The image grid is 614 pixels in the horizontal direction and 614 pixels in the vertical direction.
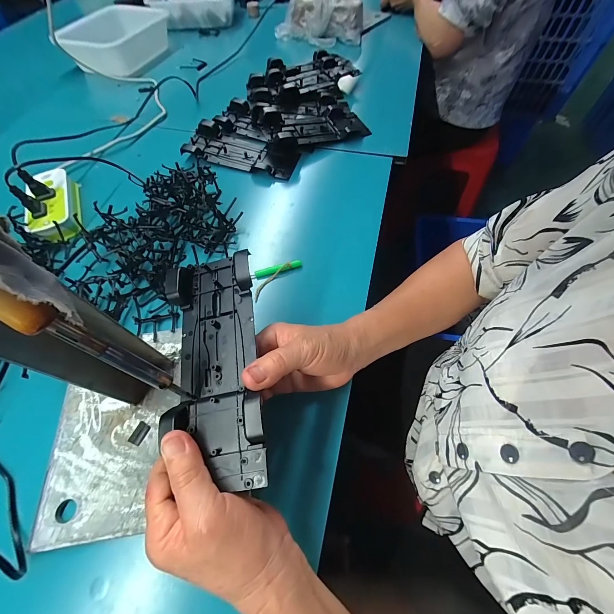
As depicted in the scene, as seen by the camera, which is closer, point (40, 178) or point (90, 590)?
point (90, 590)

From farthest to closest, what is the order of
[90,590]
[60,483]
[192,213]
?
[192,213] > [60,483] > [90,590]

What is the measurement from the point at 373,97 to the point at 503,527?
100.9 centimetres

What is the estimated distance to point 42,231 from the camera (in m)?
0.405

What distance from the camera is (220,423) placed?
8.50 inches

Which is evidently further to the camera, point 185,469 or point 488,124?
point 488,124

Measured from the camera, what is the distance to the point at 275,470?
0.273 meters

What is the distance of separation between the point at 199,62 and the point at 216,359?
79.2cm

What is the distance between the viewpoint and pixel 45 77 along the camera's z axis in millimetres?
606

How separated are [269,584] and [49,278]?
223mm

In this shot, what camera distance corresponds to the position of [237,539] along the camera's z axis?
17.6 cm

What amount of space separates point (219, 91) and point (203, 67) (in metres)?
0.076

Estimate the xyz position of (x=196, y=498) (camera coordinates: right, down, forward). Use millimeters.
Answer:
(-70, 121, 181)

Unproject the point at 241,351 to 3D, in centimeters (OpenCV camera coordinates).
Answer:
(-5.5, 3.8, 24.1)

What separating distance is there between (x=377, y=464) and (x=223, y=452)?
536 millimetres

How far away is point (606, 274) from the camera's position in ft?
0.608

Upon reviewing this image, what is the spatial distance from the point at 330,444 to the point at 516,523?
5.92 inches

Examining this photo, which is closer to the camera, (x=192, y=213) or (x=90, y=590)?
(x=90, y=590)

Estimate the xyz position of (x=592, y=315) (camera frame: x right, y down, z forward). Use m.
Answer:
(0.181, 0.005, 0.181)

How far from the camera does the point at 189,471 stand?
7.52 inches

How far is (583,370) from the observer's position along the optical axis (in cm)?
18.4

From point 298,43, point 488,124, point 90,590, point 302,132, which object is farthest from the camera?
point 488,124

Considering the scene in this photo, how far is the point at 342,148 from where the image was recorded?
504mm
